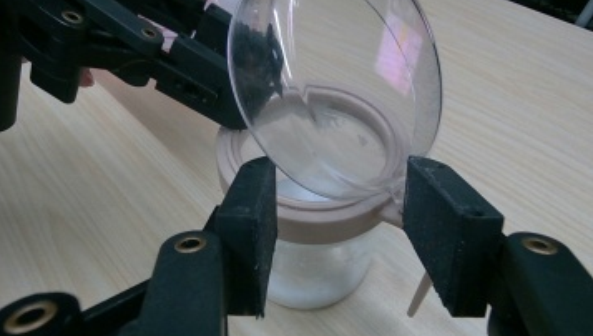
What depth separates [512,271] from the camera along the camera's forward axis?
2.49 inches

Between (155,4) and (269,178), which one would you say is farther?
(155,4)

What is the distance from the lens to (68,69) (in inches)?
5.30

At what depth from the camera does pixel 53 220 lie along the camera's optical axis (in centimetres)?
22.8

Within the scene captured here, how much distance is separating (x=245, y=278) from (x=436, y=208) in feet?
0.148

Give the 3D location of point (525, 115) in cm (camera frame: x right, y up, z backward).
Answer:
(19.9, 4.5, -30.3)

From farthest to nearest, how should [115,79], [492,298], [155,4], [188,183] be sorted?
[115,79] → [188,183] → [155,4] → [492,298]

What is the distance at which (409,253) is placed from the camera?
218 millimetres

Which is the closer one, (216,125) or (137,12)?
(137,12)

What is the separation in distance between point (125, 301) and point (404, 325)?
0.166 m

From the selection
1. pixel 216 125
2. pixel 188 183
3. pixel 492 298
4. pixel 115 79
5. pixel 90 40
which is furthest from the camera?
pixel 115 79

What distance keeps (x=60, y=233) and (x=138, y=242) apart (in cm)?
4.8

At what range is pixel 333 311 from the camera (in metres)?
0.195

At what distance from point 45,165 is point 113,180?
0.171 ft

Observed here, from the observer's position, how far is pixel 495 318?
7.0 centimetres

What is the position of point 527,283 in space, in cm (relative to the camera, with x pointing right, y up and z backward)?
(3.8, -1.9, -5.7)

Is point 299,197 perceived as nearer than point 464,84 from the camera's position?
Yes

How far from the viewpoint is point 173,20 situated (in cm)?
16.8

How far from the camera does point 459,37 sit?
1.255ft

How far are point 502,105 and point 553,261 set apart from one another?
0.292 meters

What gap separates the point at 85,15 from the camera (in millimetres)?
127

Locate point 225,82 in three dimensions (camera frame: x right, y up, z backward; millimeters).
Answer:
(-27, 33, -139)

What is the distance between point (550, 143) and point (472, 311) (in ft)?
0.881
